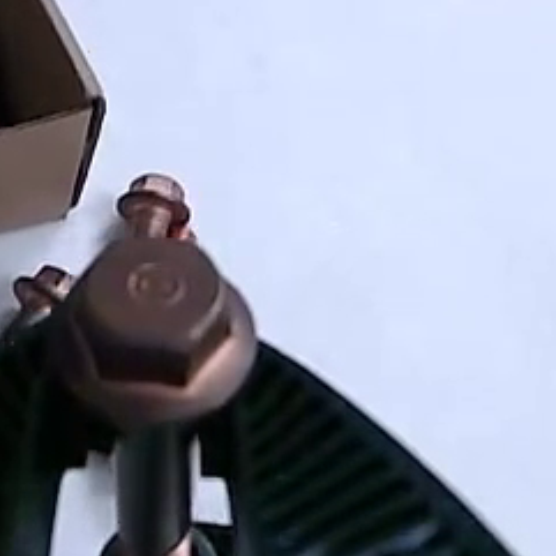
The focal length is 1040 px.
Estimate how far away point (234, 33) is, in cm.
34.7
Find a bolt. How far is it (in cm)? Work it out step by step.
Location: (155, 204)
Endpoints: (118, 205), (188, 205)
Apparent size = 188 - 118 = 70 px
Actual size ≈ 1.9 cm
Distance from the camera = focal length · actual size / apparent size = 1040 · 1.9 / 70 = 28.2 cm
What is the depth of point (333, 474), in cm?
10.1
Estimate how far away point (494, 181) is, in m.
0.337
